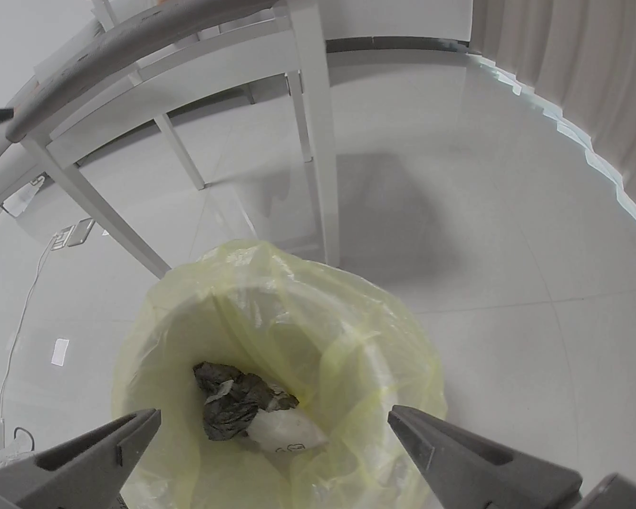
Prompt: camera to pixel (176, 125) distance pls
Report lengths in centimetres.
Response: 107.4

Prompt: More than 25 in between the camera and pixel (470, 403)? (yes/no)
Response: no

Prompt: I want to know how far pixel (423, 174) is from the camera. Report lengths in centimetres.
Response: 63.6

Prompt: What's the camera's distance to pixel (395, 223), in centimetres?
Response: 54.6

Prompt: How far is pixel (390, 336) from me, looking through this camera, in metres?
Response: 0.164

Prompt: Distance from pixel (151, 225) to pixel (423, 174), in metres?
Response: 0.783

